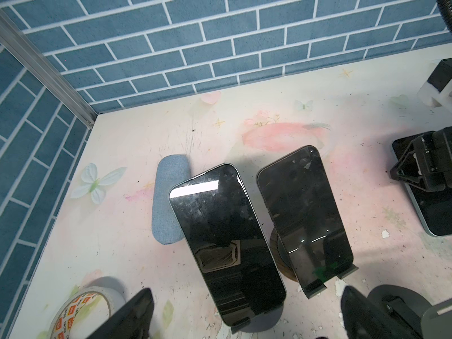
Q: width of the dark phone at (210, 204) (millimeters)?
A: around 69 millimeters
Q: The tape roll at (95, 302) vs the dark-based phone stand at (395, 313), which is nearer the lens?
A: the dark-based phone stand
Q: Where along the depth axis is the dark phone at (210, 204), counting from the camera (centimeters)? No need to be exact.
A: around 18 centimeters
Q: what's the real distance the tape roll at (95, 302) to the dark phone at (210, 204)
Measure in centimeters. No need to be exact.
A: around 27 centimeters
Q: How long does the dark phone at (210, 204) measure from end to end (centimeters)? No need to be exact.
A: around 14 centimeters
